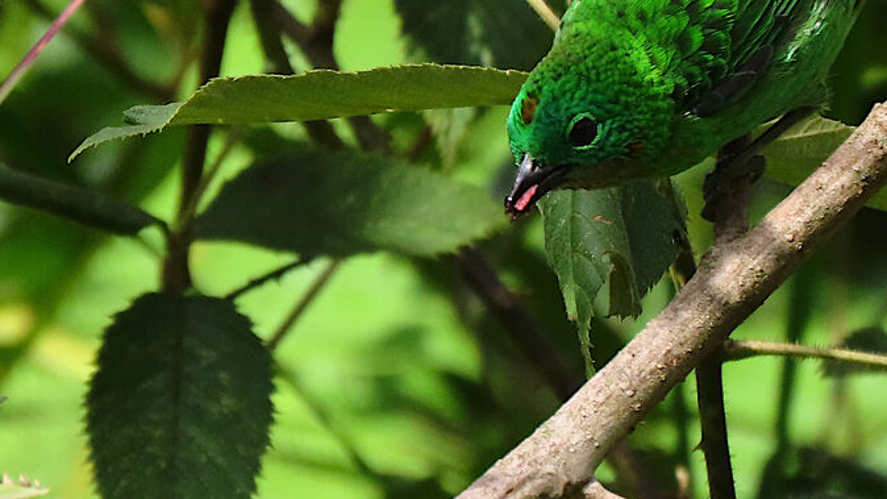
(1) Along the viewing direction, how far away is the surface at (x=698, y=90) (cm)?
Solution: 48.4 cm.
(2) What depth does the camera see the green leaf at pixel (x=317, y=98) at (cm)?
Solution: 40.7 cm.
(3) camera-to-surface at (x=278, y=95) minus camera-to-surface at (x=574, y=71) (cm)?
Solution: -7.4 cm.
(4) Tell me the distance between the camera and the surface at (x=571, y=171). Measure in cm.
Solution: 46.2 cm.
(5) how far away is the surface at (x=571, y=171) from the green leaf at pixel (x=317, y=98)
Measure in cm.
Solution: 7.4 cm.
